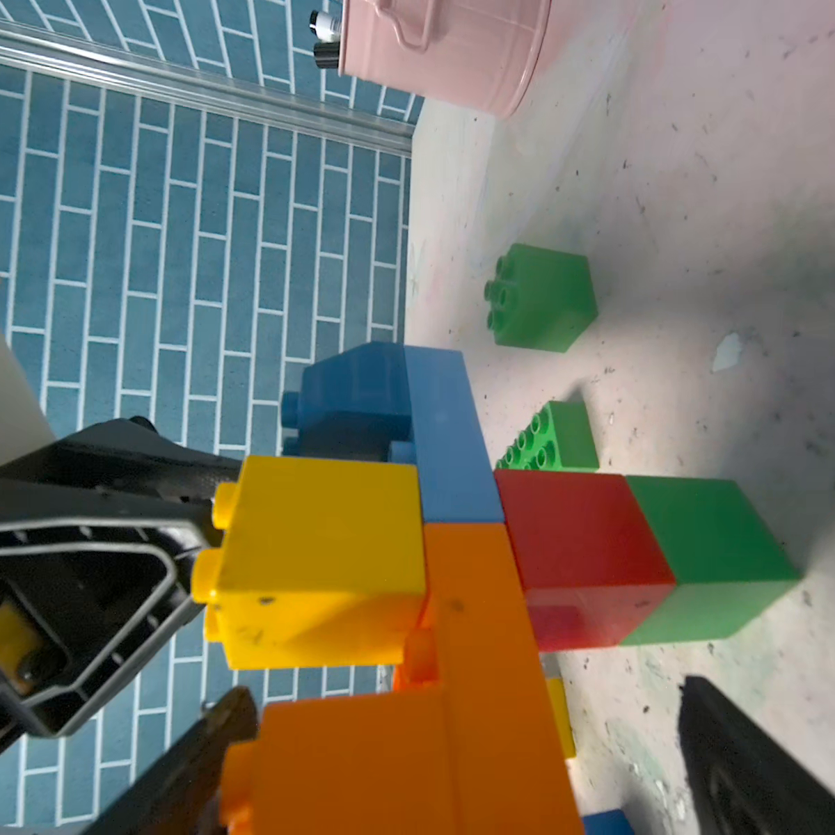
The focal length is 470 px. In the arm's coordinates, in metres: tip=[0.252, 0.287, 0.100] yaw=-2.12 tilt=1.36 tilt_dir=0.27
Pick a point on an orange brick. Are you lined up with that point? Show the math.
Orange brick: at (396, 767)
Going straight down, the gripper lands at: (798, 678)
Offset right in the image ≈ 0.025 m (as if seen from straight overhead; perspective puts the point's pixel left of the landing spot)
Offset up in the image ≈ -0.001 m
Image right, in the arm's axes = (cos(yaw), sin(yaw)) = (cos(-2.12), sin(-2.12)) = (-0.522, -0.853)
Image up, in the arm's axes = (-sin(yaw), cos(yaw)) = (0.853, -0.522)
Move = offset right × image right + offset up × image up = 0.025 × (-0.522, -0.853) + (-0.001) × (0.853, -0.522) = (-0.014, -0.021) m
Target = tip + move = (0.252, 0.287) + (-0.014, -0.021) = (0.238, 0.266) m
Length of the move = √((-0.014)² + (-0.021)²) = 0.025 m
Lined up (within 0.02 m)? 0.025 ≥ 0.02, so no
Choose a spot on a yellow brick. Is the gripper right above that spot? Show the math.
Yellow brick: at (323, 551)
Going straight down, the gripper lands at: (798, 678)
Offset right in the image ≈ 0.004 m
Offset up in the image ≈ 0.027 m
Image right, in the arm's axes = (cos(yaw), sin(yaw)) = (cos(-2.12), sin(-2.12)) = (-0.522, -0.853)
Image up, in the arm's axes = (-sin(yaw), cos(yaw)) = (0.853, -0.522)
Move = offset right × image right + offset up × image up = 0.004 × (-0.522, -0.853) + 0.027 × (0.853, -0.522) = (0.021, -0.018) m
Target = tip + move = (0.252, 0.287) + (0.021, -0.018) = (0.273, 0.269) m
Length of the move = √(0.021² + (-0.018)²) = 0.028 m
Lined up (within 0.02 m)? 0.028 ≥ 0.02, so no
